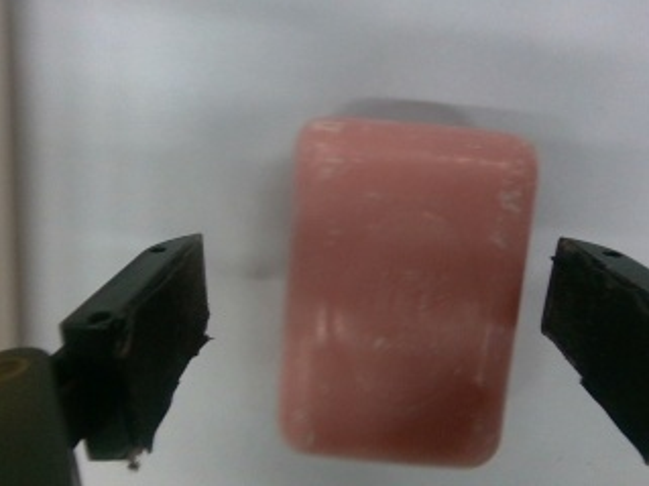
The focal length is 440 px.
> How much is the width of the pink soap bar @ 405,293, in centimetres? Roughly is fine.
5
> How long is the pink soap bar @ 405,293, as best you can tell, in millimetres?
73
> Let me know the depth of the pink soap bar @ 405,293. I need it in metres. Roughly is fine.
0.09
